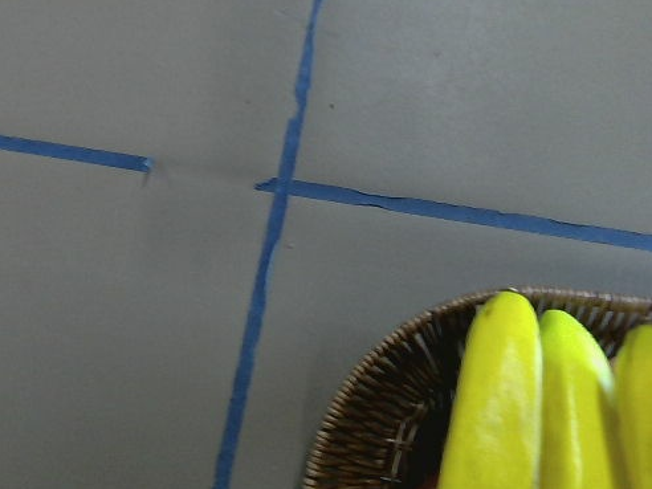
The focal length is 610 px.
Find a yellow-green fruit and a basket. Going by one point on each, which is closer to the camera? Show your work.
Yellow-green fruit: pixel (489, 461), depth ~ 25.5 cm
Basket: pixel (378, 444), depth ~ 34.1 cm
Compare the depths: 25.5 < 34.1
Closer: yellow-green fruit
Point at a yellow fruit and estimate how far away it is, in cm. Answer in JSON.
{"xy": [646, 365], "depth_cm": 25.4}
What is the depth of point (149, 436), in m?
0.370
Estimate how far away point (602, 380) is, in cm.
27.0
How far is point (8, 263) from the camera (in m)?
0.402
